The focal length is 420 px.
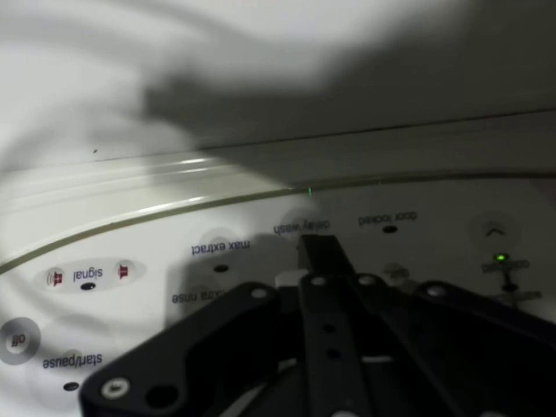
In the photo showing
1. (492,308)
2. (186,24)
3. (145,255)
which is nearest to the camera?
(492,308)

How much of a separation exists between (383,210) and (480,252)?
0.042 m

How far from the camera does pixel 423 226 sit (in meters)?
0.186

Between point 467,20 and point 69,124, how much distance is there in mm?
169

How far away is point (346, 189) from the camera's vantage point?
0.192m

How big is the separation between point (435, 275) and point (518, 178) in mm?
61

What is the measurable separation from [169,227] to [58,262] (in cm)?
5.0

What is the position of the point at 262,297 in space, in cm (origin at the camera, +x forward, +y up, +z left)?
(11.7, -2.4, 0.5)

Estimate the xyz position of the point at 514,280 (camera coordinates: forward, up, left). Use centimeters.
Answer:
(17.9, -2.9, -9.4)

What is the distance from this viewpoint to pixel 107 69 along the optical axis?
0.543ft

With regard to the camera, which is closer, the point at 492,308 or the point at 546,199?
the point at 492,308

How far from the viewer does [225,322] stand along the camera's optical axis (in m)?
0.105

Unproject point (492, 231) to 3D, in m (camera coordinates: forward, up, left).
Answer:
(0.186, -0.010, -0.089)

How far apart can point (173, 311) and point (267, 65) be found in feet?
0.354

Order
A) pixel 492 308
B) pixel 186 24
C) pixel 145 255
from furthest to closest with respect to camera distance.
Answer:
1. pixel 145 255
2. pixel 186 24
3. pixel 492 308

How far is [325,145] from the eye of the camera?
7.91 inches

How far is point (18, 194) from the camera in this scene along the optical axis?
189 mm

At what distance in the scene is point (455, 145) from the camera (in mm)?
202

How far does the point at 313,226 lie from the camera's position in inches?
7.28

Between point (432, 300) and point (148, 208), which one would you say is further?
point (148, 208)

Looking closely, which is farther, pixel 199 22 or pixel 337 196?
pixel 337 196

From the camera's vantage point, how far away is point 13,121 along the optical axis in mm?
176

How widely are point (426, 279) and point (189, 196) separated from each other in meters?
0.106
